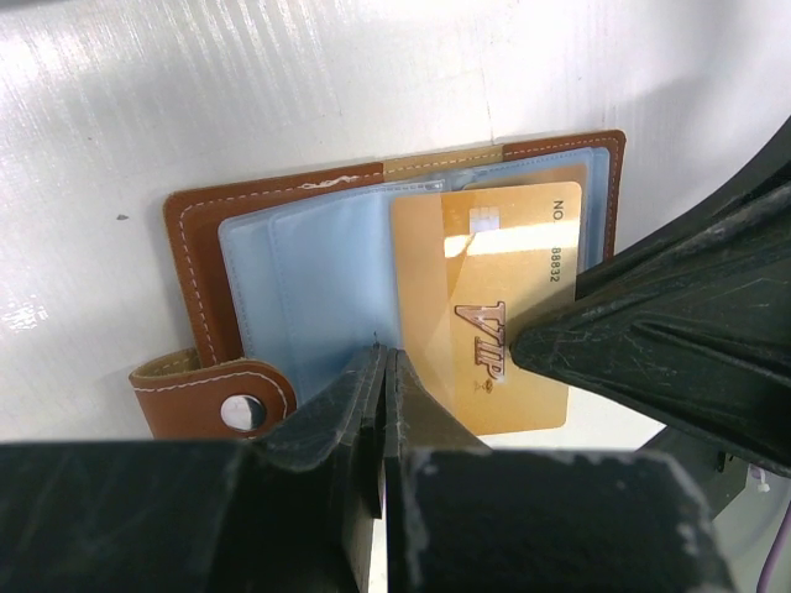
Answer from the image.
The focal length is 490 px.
Operator: Along the gripper's pointing direction, how far is the fingertip plane from the gold card at 485,256 in cm?
Robot: About 1.9cm
Operator: whats the distance gripper tips -> the wallet at 251,241
(in cm)
Robot: About 5.5cm
Operator: Check whether the gold card at 485,256 lies right of the TCP.
Robot: Yes
